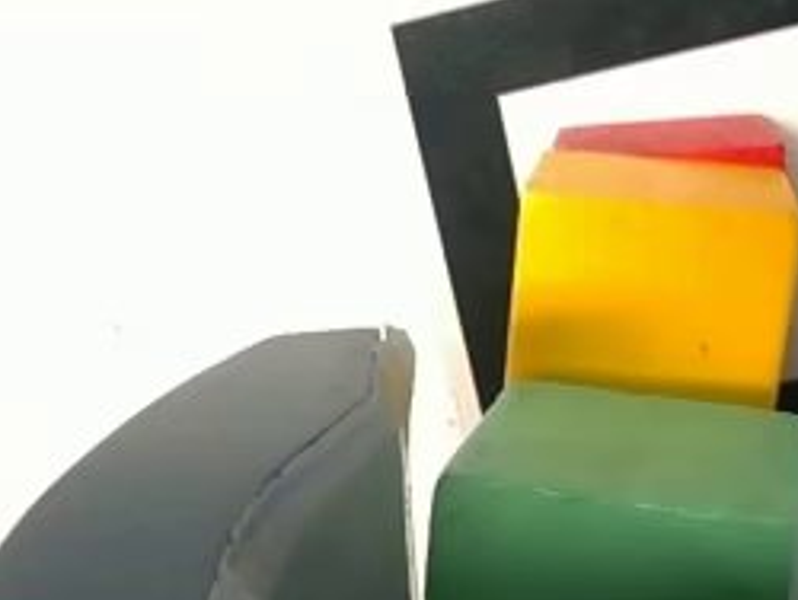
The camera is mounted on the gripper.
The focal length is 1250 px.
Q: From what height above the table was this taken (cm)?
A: 25.9 cm
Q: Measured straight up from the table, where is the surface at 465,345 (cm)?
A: 0.0 cm
